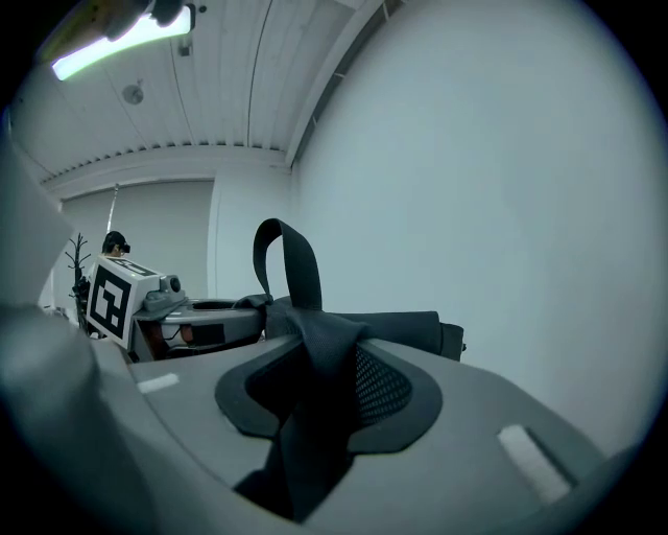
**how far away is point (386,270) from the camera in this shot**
65.6 cm

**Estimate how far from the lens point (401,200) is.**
57.2 cm

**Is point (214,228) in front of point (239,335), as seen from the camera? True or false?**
False

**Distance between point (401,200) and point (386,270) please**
29.4 cm

